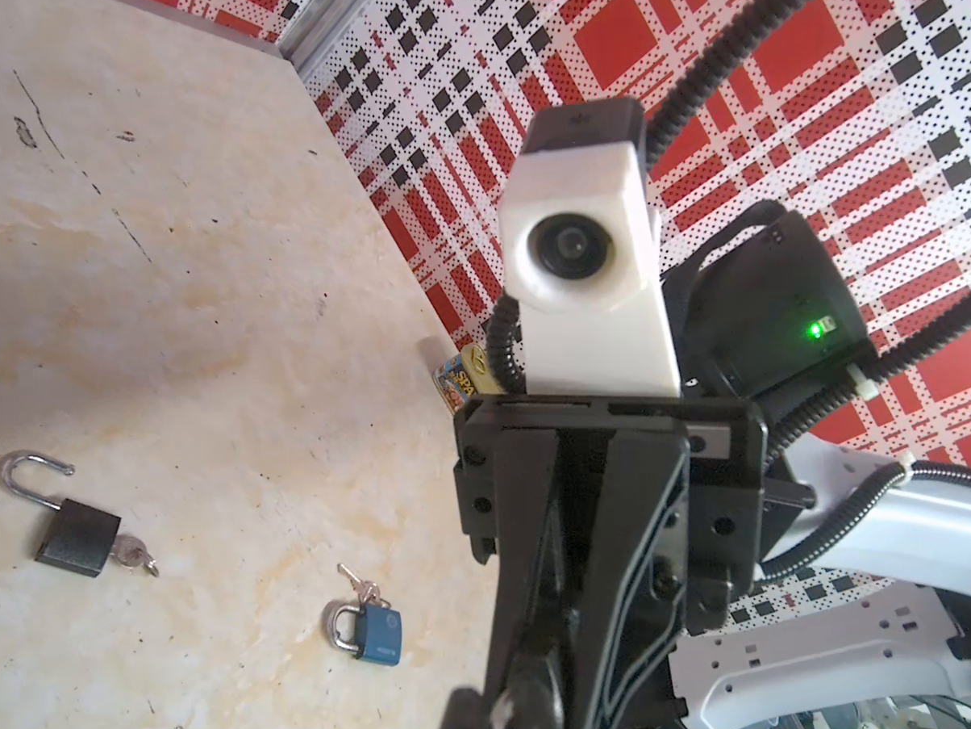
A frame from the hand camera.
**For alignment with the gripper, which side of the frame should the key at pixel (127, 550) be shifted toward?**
Right

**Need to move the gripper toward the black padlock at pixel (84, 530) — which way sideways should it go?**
Left

